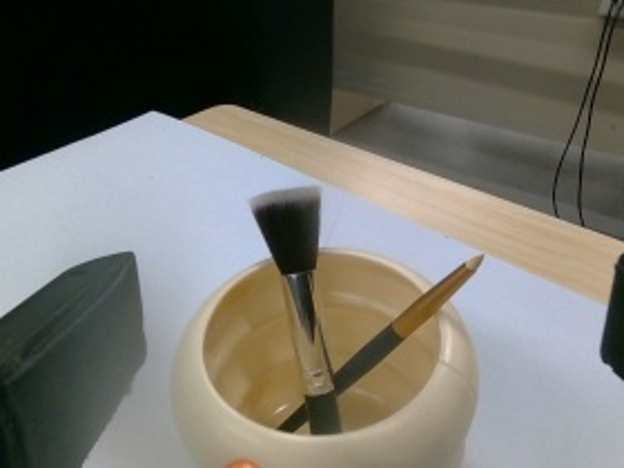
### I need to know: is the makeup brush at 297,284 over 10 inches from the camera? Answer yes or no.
no

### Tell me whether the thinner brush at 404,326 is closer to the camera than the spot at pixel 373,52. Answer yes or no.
yes

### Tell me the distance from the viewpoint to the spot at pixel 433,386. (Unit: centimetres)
It's roughly 13.8 centimetres from the lens.

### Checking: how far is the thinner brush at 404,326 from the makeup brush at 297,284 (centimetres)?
Straight line: 4.1 centimetres.

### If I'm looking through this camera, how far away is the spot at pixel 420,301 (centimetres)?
I'd say 16.1 centimetres.

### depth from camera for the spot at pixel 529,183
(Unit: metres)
That's 1.476 metres.

